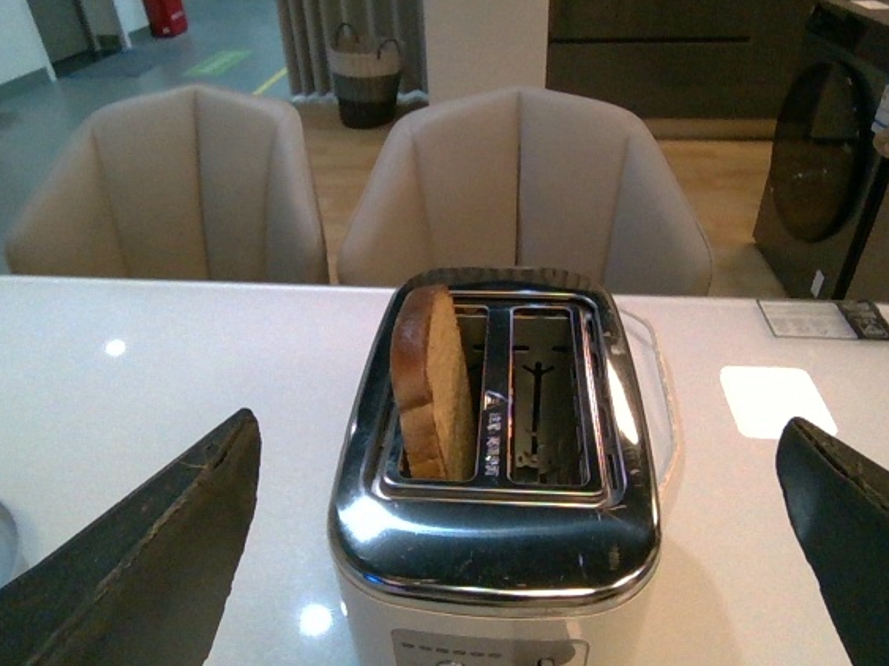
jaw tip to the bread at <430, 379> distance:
21.1cm
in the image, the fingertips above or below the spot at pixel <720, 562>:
above
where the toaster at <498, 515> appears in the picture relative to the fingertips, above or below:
below
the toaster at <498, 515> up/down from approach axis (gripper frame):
15.4cm down
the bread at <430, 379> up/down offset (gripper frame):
12.1cm down
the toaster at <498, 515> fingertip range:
19.3cm
